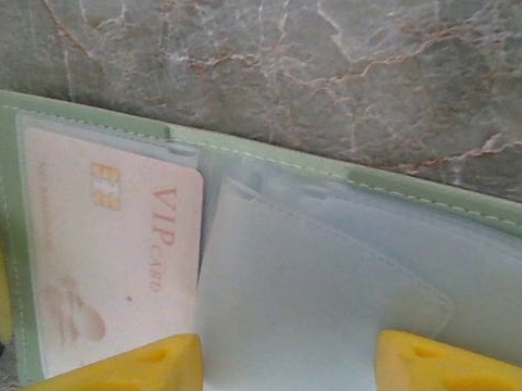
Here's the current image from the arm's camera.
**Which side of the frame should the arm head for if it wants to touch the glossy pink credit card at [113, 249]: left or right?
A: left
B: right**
A

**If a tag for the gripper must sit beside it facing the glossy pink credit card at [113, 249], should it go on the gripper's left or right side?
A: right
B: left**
B

